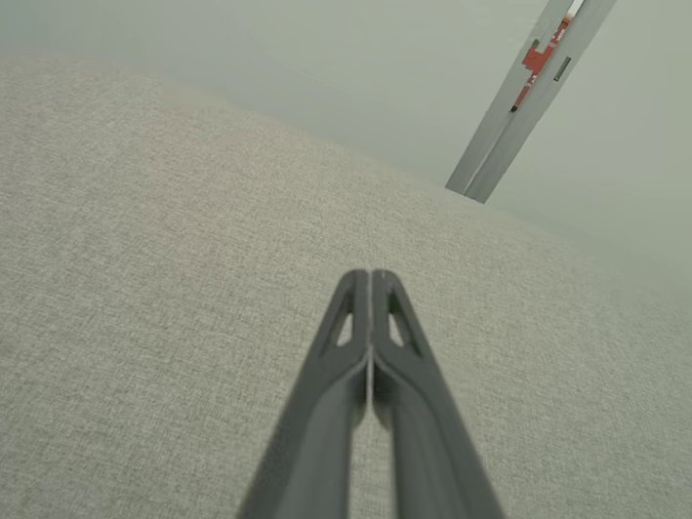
What is the distance between the camera and the spot at 218,111? about 425 mm
Which is nearer in depth, the spot at 611,481 or the spot at 511,42? the spot at 611,481
Estimate the distance that separates the spot at 611,481 and the spot at 470,70. about 595 mm
